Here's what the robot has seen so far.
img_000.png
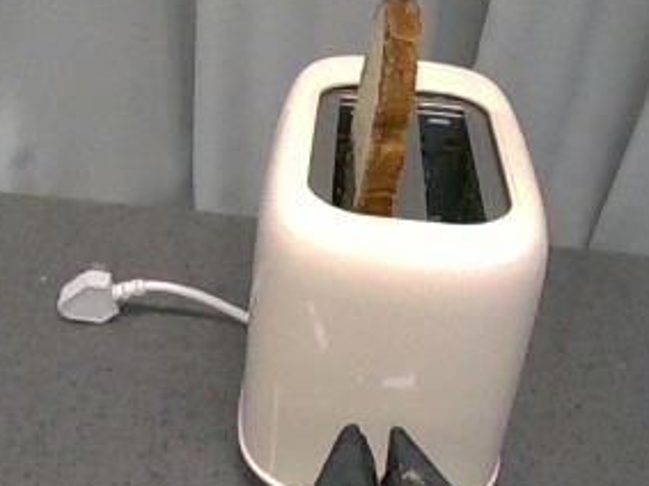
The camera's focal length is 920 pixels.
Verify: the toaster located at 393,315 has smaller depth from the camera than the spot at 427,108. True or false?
True

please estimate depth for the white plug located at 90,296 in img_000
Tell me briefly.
Maybe 573mm.

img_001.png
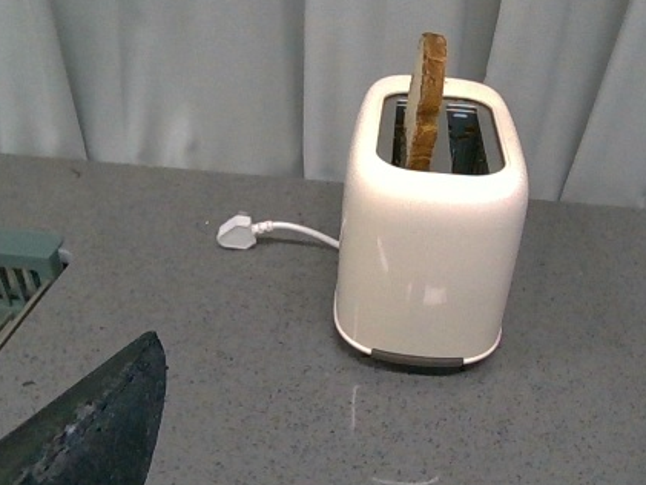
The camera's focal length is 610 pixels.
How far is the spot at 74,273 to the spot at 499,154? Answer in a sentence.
The distance is about 403mm.

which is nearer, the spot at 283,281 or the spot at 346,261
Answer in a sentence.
Pretty sure it's the spot at 346,261.

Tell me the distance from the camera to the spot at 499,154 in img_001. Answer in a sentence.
I'd estimate 431mm.

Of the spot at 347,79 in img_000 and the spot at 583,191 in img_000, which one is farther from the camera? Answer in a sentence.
The spot at 583,191 in img_000 lies farther out.

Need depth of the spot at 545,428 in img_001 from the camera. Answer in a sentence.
It's 434mm away.

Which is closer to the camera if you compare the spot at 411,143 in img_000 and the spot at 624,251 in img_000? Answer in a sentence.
The spot at 411,143 in img_000 is nearer.

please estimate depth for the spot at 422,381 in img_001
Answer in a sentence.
It's 473mm away.

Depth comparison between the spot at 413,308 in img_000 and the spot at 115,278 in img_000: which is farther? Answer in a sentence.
The spot at 115,278 in img_000 sits farther back.

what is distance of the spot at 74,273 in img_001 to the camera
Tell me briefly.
589mm or so.

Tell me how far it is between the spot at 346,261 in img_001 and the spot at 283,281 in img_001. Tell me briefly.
Roughly 140mm.

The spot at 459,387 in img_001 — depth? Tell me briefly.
469mm or so.

